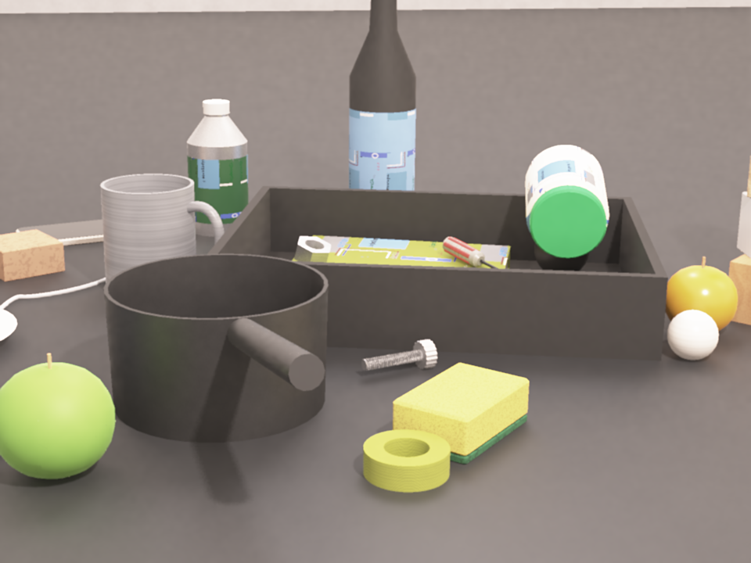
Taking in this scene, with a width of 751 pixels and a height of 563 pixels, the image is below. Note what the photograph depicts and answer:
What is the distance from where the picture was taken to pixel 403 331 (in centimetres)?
109.0

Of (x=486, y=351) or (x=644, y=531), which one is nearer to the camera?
(x=644, y=531)

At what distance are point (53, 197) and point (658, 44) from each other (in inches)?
89.09

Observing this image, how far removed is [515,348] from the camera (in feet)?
3.560

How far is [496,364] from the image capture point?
3.487 feet

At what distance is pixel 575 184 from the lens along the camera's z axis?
118.9cm

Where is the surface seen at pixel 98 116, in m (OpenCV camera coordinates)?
(-0.497, -0.297, 2.246)

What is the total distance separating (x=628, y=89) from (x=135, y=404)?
6.318 ft

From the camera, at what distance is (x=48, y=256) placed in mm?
1298

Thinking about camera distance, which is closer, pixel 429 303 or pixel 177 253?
pixel 429 303

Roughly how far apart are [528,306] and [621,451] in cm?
20.7

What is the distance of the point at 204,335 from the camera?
0.878 meters

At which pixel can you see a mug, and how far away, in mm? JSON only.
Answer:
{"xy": [150, 220], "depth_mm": 1198}

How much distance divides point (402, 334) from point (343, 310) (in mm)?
55

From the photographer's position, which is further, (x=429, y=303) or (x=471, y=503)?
(x=429, y=303)

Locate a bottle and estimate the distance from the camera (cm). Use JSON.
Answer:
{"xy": [218, 166], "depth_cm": 143.1}

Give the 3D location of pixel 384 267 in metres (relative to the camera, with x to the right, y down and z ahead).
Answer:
(0.008, -0.012, 1.075)

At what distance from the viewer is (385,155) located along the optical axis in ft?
4.616

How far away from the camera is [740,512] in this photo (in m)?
0.810
